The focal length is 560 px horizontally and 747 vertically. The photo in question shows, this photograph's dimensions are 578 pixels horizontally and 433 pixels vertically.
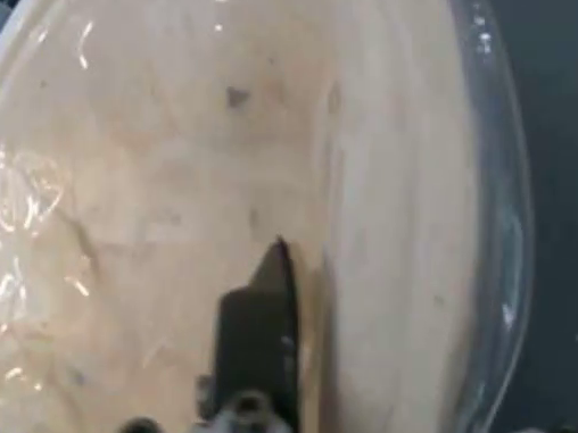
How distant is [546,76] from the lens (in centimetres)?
15.4

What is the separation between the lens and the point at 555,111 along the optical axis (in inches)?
5.82

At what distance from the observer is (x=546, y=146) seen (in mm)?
146

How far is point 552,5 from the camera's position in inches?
6.43

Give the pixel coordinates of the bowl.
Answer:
(176, 161)

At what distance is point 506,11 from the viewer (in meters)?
0.175
